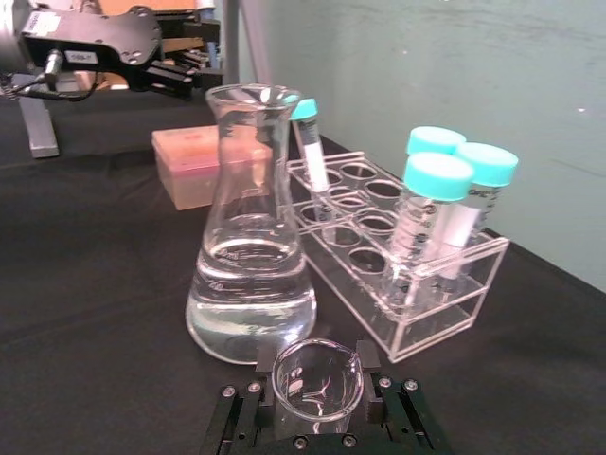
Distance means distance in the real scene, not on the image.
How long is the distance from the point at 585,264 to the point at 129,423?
0.747m

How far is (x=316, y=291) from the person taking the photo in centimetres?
28.4

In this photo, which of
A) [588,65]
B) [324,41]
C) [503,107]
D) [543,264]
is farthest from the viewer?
[324,41]

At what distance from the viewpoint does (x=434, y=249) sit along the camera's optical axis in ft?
0.704

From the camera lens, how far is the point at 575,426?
0.687 feet

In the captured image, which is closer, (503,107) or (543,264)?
(543,264)

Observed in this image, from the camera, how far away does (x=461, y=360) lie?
242mm

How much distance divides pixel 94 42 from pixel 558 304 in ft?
1.366

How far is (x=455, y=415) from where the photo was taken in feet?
0.687

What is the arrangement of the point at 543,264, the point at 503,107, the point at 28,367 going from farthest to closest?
the point at 503,107
the point at 543,264
the point at 28,367

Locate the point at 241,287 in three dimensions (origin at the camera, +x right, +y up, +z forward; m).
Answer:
(-0.033, -0.033, 0.207)

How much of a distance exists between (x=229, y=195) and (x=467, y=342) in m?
0.189

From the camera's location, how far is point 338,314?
26.8 centimetres

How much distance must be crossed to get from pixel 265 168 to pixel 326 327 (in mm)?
125

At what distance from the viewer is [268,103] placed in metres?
0.170

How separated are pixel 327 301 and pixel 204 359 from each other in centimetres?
9.6

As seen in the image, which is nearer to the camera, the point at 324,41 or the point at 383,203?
the point at 383,203

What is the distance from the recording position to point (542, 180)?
67.1cm

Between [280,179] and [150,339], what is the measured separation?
13.5 cm

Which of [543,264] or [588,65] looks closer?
[543,264]

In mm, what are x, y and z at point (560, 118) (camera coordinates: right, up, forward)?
(436, 185, 622)

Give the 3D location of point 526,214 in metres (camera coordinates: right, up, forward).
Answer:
(0.435, 0.027, 0.713)

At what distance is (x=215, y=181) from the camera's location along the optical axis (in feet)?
1.213
